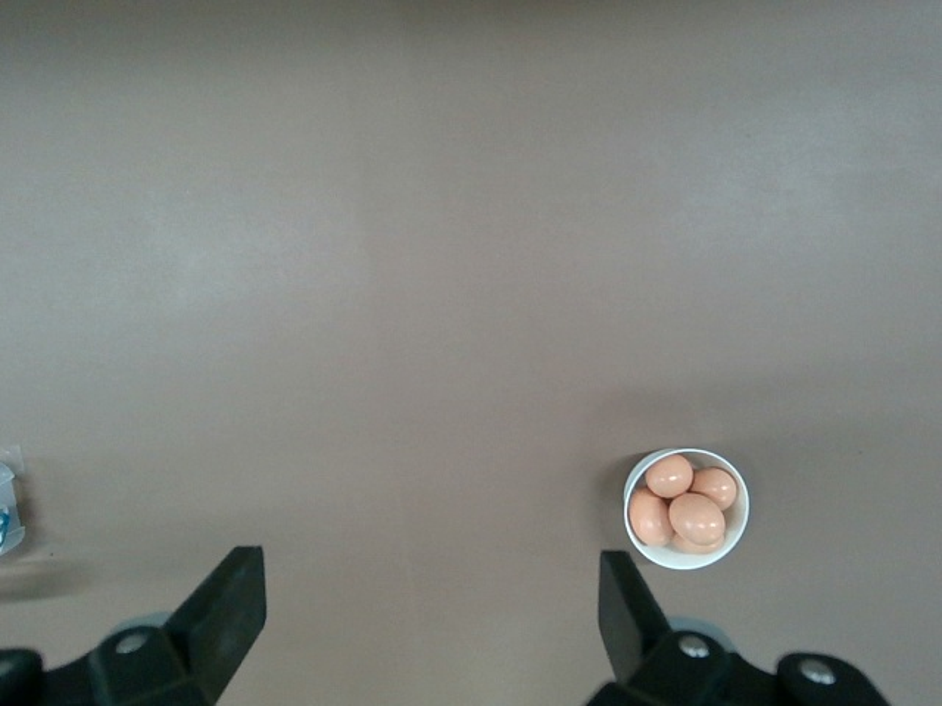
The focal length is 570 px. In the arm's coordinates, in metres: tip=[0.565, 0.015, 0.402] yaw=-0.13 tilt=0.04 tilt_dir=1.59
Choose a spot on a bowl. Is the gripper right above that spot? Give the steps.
Bowl: at (686, 564)
Where the gripper would land: (462, 383)
Gap right in the picture ≈ 0.210 m
Gap up in the picture ≈ -0.169 m
Picture right, in the arm's axes = (cos(yaw), sin(yaw)) = (cos(-0.13), sin(-0.13)) = (0.992, -0.130)
Picture up, in the arm's axes = (-sin(yaw), cos(yaw)) = (0.130, 0.992)
Move = gap right × picture right + gap up × picture up = 0.210 × (0.992, -0.130) + (-0.169) × (0.130, 0.992) = (0.186, -0.195) m
Target = tip + move = (0.565, 0.015) + (0.186, -0.195) = (0.751, -0.180) m
Length of the move = √(0.186² + (-0.195)²) = 0.269 m
Lined up (within 0.02 m)? 0.269 ≥ 0.02, so no
